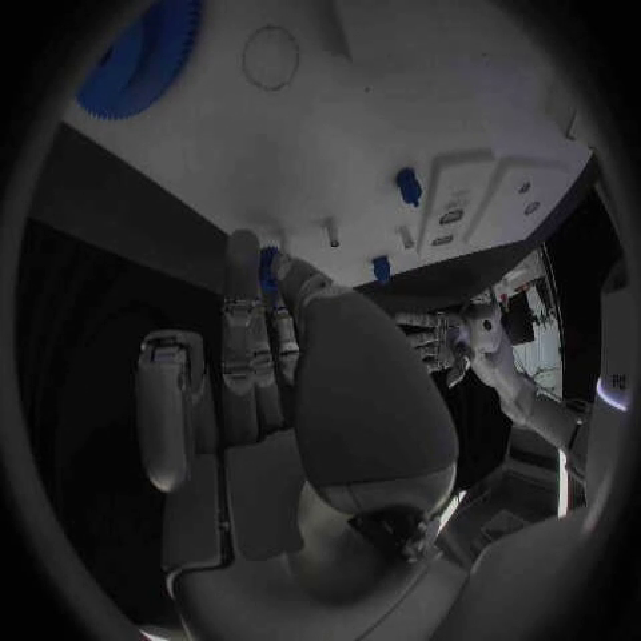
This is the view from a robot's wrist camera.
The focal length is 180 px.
The range from the camera to point (x=289, y=174) is 97 millimetres.
Measured from the camera, point (x=355, y=156) is 91 millimetres away.
The estimated depth of point (x=446, y=147) from the camera is 78 millimetres.
From the viewpoint of this photo, point (x=341, y=191) is 115 millimetres away.
The distance between the camera and point (x=355, y=265) comes out to 214 millimetres.
Between point (x=355, y=156) and point (x=341, y=191), the distance is 26 millimetres.
Point (x=170, y=179) has a depth from the camera of 74 millimetres.
